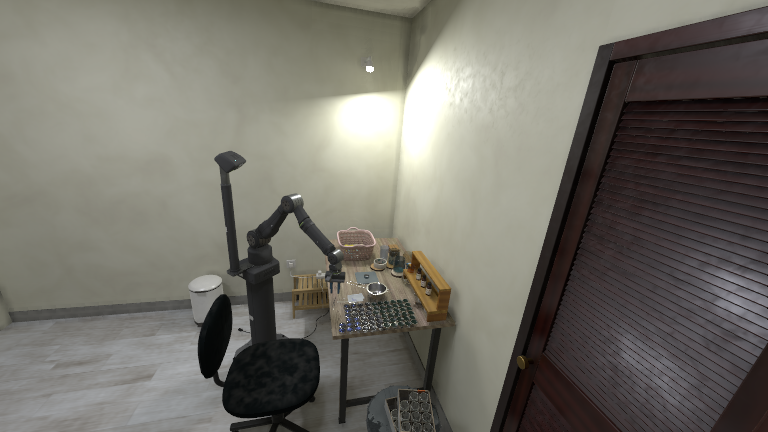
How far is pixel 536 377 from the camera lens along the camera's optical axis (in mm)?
1040

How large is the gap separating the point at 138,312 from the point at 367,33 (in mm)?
3132

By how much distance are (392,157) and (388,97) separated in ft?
1.696

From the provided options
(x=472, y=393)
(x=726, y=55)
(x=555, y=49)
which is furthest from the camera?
(x=472, y=393)

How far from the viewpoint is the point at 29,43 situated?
1805 millimetres

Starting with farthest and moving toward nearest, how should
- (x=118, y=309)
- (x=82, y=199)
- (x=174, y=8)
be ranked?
(x=118, y=309) → (x=82, y=199) → (x=174, y=8)

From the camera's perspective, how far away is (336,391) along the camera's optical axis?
1.953m

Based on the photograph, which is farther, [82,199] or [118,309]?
[118,309]

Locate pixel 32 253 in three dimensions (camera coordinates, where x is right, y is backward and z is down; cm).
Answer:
(-274.7, -219.4, 29.3)

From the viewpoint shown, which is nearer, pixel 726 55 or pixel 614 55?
pixel 726 55

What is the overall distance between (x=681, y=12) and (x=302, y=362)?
6.473 ft

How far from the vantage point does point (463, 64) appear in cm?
151.3

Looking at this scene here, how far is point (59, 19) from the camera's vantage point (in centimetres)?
180.1

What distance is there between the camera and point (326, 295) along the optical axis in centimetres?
293.0

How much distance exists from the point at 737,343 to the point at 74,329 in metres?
3.730

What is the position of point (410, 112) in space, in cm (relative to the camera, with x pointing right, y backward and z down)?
(22.0, -233.2, -86.0)

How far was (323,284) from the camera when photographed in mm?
2650

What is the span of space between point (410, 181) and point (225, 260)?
182.5 centimetres

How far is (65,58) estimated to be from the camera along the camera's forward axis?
1.868 m

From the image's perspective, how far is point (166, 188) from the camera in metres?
2.263

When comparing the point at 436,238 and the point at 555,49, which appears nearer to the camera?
the point at 555,49

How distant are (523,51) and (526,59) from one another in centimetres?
4.2

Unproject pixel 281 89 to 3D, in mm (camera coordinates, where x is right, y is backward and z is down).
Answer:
(-811, -2222, -1001)
